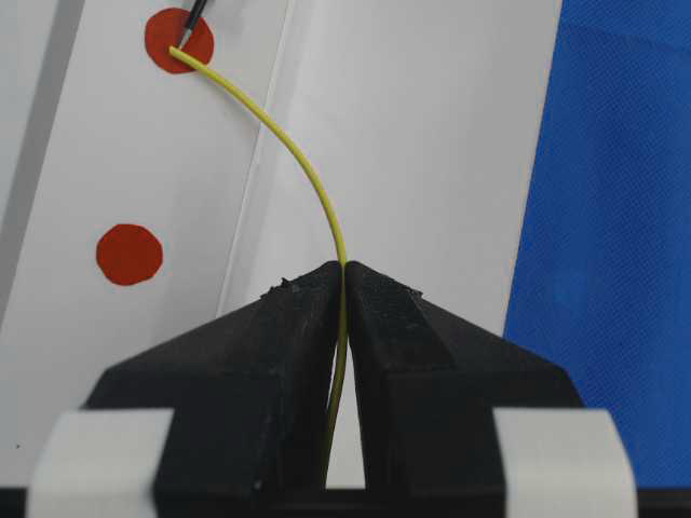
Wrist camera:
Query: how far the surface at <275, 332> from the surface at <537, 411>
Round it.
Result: approximately 4 centimeters
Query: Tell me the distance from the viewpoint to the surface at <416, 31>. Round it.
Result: approximately 21 centimeters
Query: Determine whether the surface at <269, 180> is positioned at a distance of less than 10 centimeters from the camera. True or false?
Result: false
